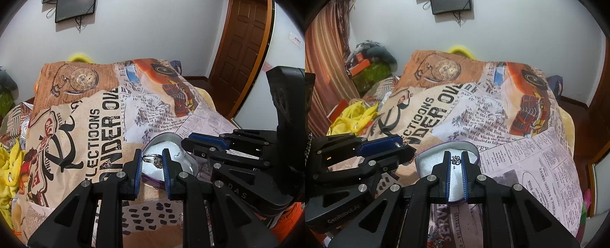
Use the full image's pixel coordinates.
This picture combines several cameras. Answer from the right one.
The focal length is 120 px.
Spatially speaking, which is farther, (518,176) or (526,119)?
(526,119)

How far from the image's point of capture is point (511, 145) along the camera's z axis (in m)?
0.20

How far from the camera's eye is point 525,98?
350 mm

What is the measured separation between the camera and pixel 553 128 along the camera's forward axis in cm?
21.9

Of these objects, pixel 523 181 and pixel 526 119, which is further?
pixel 526 119

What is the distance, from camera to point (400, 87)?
1.586ft

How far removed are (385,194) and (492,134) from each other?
216 mm

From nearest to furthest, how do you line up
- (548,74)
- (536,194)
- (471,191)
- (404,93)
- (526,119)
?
(471,191)
(536,194)
(526,119)
(404,93)
(548,74)

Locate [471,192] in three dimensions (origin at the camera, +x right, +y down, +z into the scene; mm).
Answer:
(12, 44, 68)

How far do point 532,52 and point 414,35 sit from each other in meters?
1.36

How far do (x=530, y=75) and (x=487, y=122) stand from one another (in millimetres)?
435

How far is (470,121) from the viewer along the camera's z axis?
239mm

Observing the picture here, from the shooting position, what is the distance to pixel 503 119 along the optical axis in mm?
239

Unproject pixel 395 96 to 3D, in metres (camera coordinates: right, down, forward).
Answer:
(-0.260, -0.135, 0.472)

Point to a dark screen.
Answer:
(450, 7)

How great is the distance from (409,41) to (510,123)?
149.6 cm

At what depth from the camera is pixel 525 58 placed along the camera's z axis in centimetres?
94.4

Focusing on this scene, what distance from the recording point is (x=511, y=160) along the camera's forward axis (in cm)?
17.9

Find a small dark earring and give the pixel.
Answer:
(456, 160)
